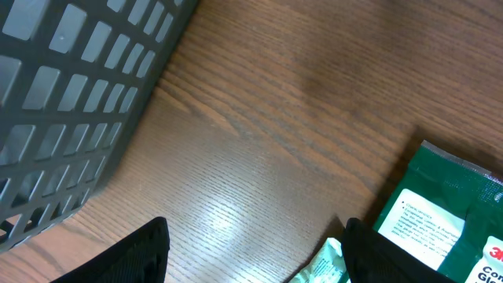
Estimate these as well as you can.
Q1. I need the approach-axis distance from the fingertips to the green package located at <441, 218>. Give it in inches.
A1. about 3.5 in

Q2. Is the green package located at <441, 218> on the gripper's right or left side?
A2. right

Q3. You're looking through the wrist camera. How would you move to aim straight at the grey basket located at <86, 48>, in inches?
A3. left 4.0 in; up 2.2 in

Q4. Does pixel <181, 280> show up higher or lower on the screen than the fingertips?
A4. lower

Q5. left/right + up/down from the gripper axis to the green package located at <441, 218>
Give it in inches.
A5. right 6.1 in; down 3.0 in

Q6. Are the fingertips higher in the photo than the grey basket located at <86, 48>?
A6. no

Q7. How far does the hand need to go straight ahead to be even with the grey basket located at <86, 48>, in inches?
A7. about 3.7 in

